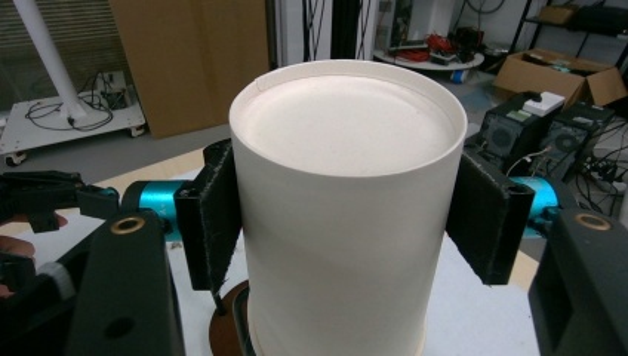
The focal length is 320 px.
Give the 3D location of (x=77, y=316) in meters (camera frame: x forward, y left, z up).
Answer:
(0.047, 0.035, -0.020)

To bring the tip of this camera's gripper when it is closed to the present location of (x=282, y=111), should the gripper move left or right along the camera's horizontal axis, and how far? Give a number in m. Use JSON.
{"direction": "left", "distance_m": 0.017}

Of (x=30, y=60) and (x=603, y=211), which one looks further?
(x=30, y=60)

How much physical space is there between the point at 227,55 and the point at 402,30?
6.257 ft

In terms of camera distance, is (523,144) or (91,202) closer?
(91,202)

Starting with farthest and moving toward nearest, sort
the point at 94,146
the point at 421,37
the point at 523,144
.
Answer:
the point at 421,37, the point at 94,146, the point at 523,144

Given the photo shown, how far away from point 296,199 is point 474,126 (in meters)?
1.867

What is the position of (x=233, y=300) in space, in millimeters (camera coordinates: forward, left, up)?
(310, 78, -119)

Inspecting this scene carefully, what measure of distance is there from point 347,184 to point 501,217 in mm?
39

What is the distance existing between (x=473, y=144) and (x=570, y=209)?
1.674m

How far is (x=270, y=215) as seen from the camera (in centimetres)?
7.4

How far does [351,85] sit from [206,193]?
5.2cm

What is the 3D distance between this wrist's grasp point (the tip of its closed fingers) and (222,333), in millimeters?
244

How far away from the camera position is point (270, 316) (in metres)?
0.094

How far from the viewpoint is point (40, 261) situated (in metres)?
0.368

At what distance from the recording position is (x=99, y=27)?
192.3cm

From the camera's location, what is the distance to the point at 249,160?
0.070 metres

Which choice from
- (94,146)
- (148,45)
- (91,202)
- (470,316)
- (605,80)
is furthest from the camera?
(605,80)

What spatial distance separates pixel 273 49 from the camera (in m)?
2.001

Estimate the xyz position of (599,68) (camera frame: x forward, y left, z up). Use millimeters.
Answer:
(2075, -1850, 704)

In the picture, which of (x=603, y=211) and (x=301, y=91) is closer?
(x=301, y=91)

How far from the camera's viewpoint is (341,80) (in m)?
0.099

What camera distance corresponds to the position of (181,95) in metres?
1.800

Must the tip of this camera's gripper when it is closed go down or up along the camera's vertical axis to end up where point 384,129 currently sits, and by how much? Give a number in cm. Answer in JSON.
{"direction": "up", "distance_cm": 1.8}

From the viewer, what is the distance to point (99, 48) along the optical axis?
1.981 metres

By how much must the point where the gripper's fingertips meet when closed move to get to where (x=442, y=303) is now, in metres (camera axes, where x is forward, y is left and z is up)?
(0.219, -0.124, -0.123)

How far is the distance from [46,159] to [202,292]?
74.90 inches
